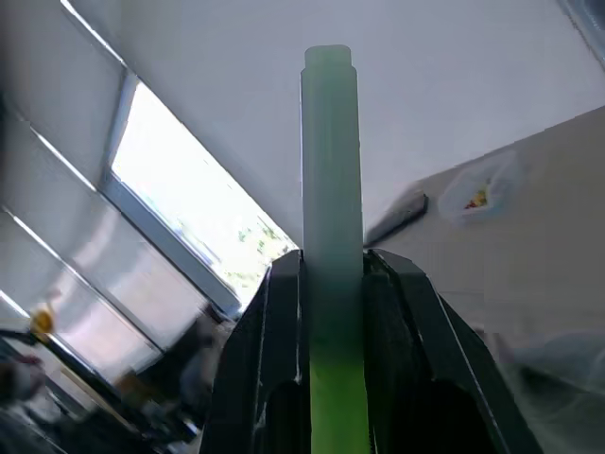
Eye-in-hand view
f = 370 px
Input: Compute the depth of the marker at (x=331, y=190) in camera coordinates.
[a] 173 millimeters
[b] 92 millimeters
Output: [b] 92 millimeters
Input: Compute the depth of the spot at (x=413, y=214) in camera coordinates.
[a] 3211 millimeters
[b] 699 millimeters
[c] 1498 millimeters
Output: [b] 699 millimeters
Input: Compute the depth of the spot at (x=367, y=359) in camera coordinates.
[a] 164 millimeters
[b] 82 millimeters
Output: [b] 82 millimeters
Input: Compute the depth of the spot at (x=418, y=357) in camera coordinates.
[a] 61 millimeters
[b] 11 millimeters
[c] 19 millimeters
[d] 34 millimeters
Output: [a] 61 millimeters
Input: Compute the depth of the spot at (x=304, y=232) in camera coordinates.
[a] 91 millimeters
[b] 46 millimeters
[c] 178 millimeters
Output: [a] 91 millimeters
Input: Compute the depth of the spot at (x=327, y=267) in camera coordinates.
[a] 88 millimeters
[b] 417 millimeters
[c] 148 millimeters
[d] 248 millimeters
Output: [a] 88 millimeters
